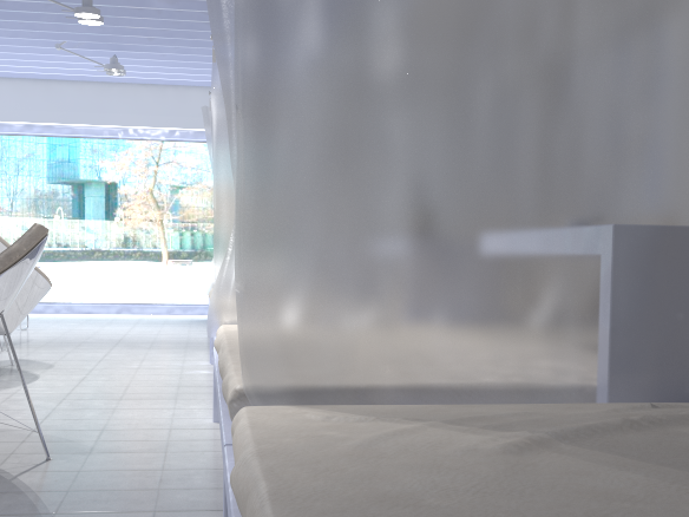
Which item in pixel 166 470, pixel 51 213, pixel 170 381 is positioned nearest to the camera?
pixel 166 470

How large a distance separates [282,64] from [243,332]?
20.6 inches

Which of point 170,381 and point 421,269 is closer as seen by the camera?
point 421,269

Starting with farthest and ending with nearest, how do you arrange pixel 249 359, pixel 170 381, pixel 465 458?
pixel 170 381 → pixel 249 359 → pixel 465 458

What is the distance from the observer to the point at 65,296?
12917 millimetres

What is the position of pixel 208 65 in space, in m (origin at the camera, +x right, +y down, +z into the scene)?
(-1.31, -1.86, 10.31)

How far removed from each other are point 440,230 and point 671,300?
517 millimetres

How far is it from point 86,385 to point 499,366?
3.57 meters

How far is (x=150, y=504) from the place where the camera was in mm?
2781

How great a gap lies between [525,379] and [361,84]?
2.23 feet

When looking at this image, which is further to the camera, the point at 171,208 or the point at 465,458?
the point at 171,208

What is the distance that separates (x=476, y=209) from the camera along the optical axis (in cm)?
208

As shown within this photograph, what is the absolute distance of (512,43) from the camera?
2.11 metres

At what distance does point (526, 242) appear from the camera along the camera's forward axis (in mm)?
2120

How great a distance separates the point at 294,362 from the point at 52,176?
1149 cm

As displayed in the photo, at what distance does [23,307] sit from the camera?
5751mm

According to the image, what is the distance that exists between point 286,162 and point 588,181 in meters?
0.62

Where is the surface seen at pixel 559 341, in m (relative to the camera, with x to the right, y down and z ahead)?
(0.44, 0.17, 2.11)

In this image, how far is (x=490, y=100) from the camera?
210cm

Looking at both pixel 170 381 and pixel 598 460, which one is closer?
pixel 598 460

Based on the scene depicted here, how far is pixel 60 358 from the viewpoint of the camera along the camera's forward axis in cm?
662

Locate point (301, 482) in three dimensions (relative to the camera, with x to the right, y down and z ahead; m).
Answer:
(-0.05, 0.27, 1.24)

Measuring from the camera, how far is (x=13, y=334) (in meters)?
8.43
